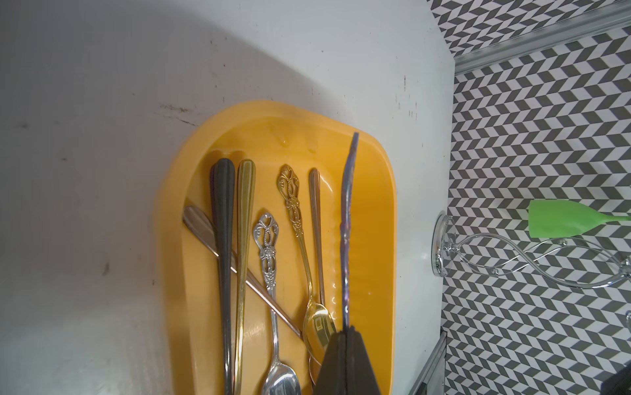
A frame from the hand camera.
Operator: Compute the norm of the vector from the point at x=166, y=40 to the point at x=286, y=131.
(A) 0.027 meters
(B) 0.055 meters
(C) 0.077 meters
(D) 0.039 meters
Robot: C
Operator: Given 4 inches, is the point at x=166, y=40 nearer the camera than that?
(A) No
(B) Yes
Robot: A
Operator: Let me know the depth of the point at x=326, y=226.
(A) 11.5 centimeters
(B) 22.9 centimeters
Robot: B
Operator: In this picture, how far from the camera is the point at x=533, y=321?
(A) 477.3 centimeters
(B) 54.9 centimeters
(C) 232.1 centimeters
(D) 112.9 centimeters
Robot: B
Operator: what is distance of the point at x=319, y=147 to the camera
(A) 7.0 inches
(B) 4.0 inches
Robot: A
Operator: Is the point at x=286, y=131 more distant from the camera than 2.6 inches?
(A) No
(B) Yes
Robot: B
